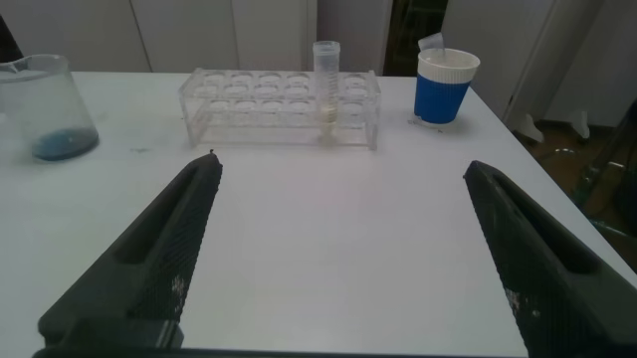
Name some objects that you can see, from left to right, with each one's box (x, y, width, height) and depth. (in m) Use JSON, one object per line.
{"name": "clear beaker", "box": [0, 55, 99, 106], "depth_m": 0.338}
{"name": "clear plastic tube rack", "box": [179, 69, 201, 80], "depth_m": 0.404}
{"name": "clear plastic test tube", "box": [313, 41, 27, 98], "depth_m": 0.358}
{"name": "blue paper cup", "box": [414, 49, 66, 77], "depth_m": 0.406}

